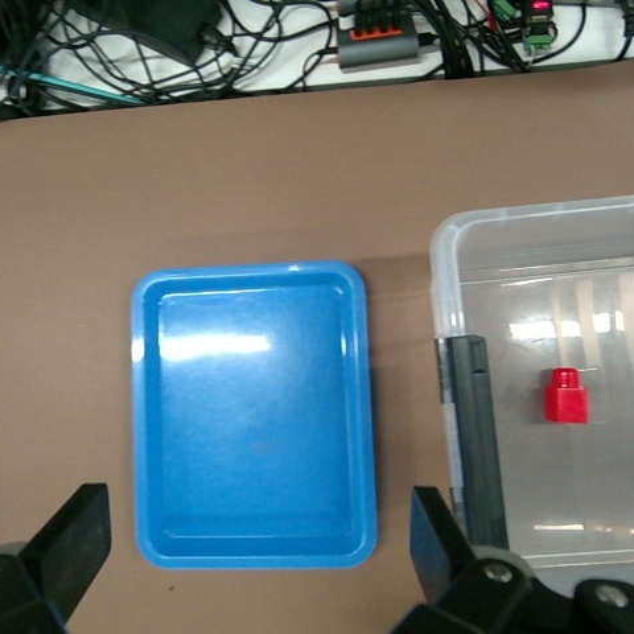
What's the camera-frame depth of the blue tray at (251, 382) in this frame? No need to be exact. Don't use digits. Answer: five hundred ninety-four millimetres
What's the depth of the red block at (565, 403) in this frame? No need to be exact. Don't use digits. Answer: five hundred twenty-eight millimetres
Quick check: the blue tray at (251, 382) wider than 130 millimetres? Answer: yes
